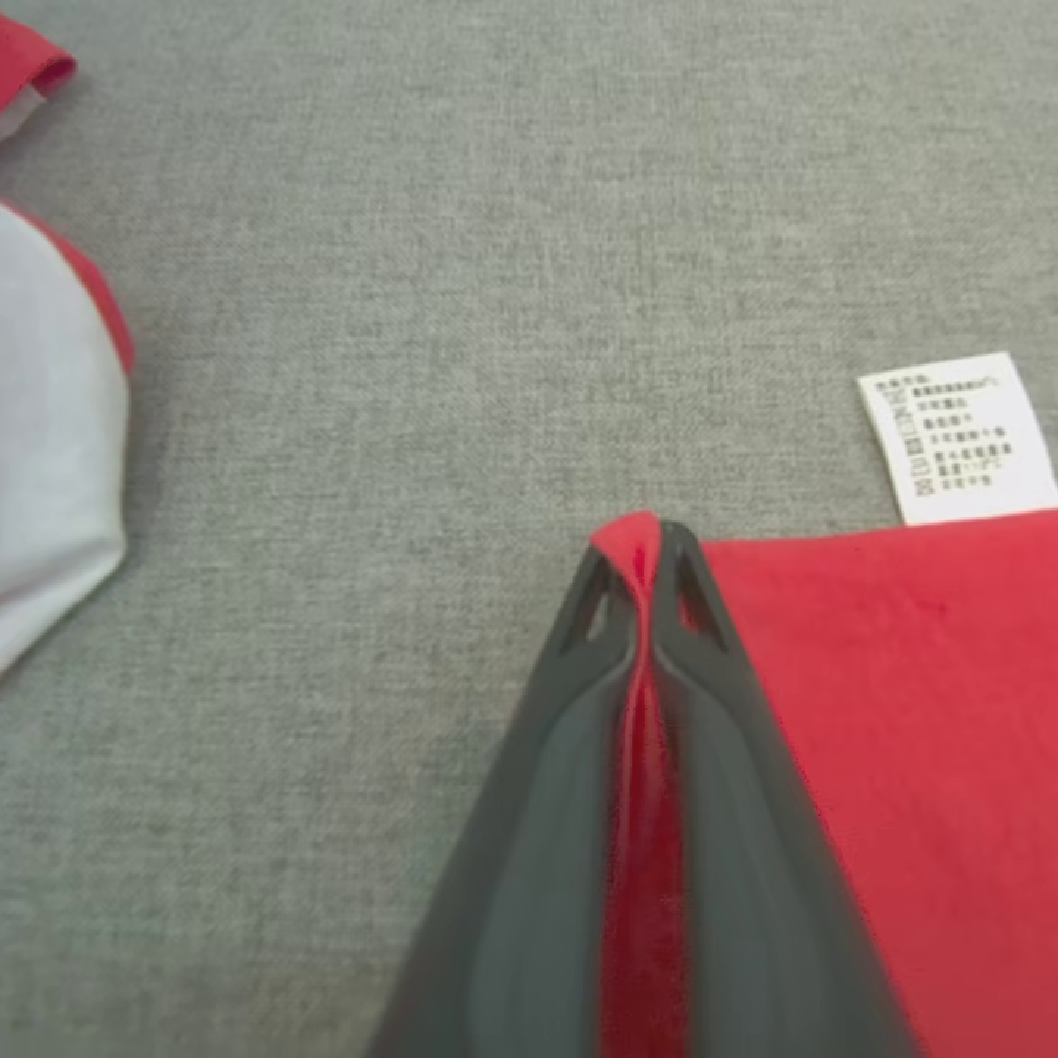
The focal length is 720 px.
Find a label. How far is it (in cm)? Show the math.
Position in the image: (960, 438)
Edge pixels: (935, 362), (984, 516)
Size in the image = √((984 - 935)² + (516 - 362)²) = 162 px
Actual size ≈ 2.7 cm
Depth = focal length · actual size / size in the image = 720 · 2.7 / 162 = 12.0 cm
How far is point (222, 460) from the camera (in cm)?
11.4
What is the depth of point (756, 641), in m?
0.10
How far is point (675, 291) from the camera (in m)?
0.12
